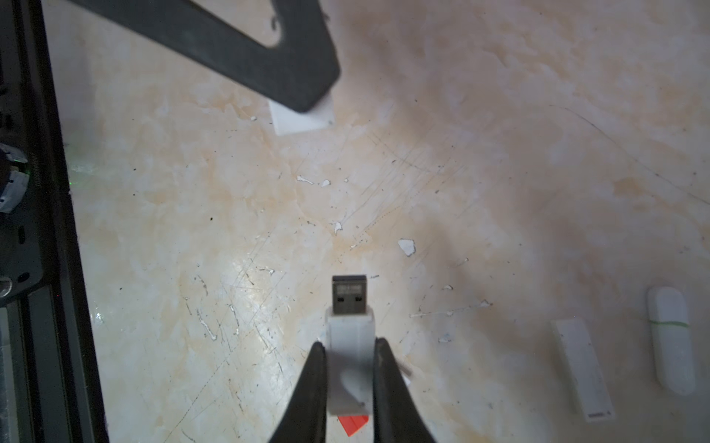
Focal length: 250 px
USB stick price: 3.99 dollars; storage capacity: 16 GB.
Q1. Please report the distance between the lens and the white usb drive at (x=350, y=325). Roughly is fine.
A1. approx. 91 millimeters

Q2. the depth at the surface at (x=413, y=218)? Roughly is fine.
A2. approx. 195 millimeters

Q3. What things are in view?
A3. A white USB stick, dark gripper fingers, two small white objects at the lower right, a white piece near the top, a bit of red, and a black object on the left, all over a marbled surface.

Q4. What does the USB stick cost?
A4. 3.99 dollars

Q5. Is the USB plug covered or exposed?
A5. The metal USB plug is exposed.

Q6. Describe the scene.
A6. Dark gripper fingers hold a white USB stick with its metal plug pointing away, above a worn, cream marbled surface. Two other small white objects lie at the lower right, one with a green line around it. A black object with metal parts runs along the left edge, and a blurry dark piece juts in at the top.

